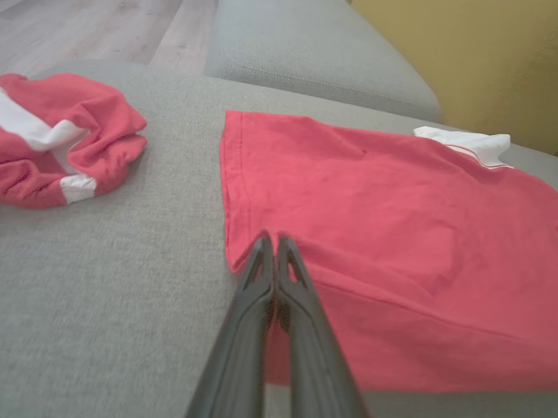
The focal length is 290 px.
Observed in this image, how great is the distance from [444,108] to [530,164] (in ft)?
1.107

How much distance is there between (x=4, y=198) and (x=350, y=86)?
0.605 metres

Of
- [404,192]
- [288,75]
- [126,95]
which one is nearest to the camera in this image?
[404,192]

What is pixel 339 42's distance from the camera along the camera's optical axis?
715 mm

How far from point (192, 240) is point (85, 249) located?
73 mm

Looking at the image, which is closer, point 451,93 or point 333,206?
point 333,206

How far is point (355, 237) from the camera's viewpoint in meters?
0.243

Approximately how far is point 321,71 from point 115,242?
557 mm

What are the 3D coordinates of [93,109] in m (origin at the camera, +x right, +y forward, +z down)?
(-0.152, 0.231, -0.082)

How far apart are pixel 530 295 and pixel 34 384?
37.8 cm

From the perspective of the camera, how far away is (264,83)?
22.75 inches

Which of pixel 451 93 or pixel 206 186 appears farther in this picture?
pixel 451 93

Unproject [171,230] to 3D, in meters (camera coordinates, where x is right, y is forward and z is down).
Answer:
(-0.083, 0.216, 0.016)

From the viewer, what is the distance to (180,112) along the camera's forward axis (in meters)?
0.325

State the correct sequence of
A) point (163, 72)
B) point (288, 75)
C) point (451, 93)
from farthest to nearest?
point (451, 93), point (288, 75), point (163, 72)

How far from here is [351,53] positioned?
2.259ft

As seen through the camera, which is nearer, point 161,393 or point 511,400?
point 161,393

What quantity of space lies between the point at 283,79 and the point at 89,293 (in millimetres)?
531

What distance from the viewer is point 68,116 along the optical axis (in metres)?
0.216

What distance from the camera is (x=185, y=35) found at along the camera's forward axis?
151.9 centimetres

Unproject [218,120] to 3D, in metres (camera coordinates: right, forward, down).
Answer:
(-0.069, 0.328, -0.101)

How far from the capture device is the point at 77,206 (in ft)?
0.696

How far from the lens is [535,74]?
0.576 metres
